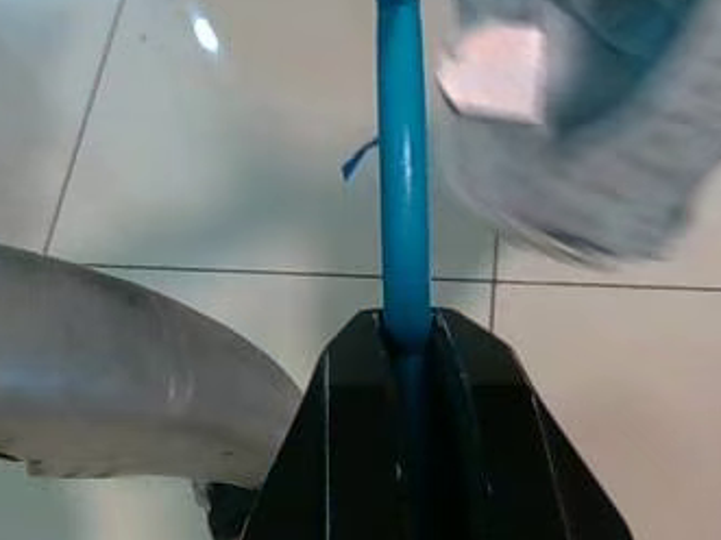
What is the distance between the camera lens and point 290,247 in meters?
0.991

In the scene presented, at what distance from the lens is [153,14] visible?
3.891 ft

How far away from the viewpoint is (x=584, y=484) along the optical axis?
2.97 inches

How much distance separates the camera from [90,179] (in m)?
1.082

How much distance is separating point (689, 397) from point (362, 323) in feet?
2.746

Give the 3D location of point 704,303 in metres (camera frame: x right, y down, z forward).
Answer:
(0.344, 0.032, 0.895)

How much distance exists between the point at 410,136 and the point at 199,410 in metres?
0.340

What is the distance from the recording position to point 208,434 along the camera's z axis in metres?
0.426

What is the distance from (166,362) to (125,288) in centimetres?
3.8

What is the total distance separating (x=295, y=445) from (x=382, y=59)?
4.2cm

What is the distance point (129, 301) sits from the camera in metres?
0.389

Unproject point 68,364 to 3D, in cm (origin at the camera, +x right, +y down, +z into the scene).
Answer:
(-11.6, 3.7, 35.0)

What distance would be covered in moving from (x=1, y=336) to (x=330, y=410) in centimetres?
28.0

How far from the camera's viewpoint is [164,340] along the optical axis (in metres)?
0.398

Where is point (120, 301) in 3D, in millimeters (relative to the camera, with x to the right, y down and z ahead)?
(-105, 13, 383)

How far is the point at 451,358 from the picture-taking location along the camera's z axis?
89 millimetres

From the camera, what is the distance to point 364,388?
84 millimetres
